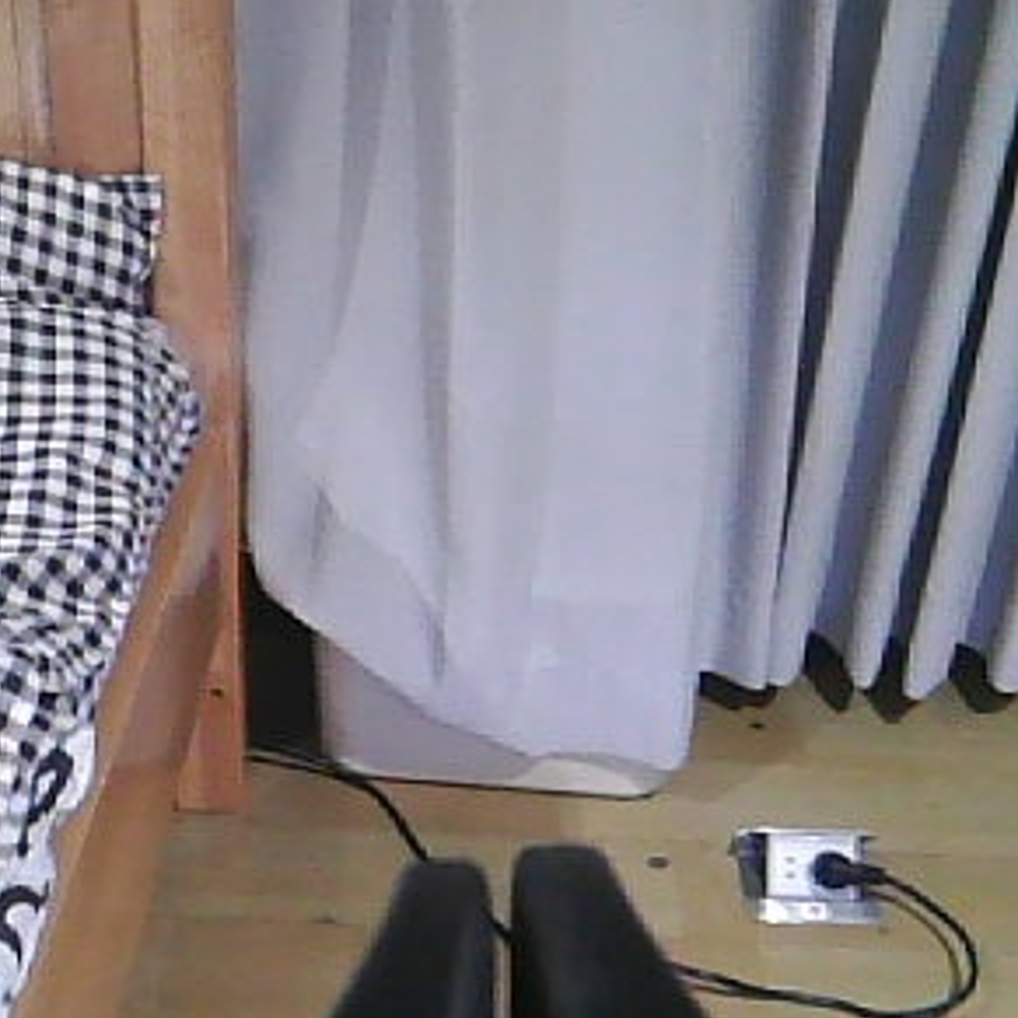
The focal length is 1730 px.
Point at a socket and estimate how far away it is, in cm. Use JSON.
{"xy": [778, 858], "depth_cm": 154.9}
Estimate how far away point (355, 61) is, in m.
1.38
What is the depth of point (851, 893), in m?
1.55
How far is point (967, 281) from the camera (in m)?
1.54
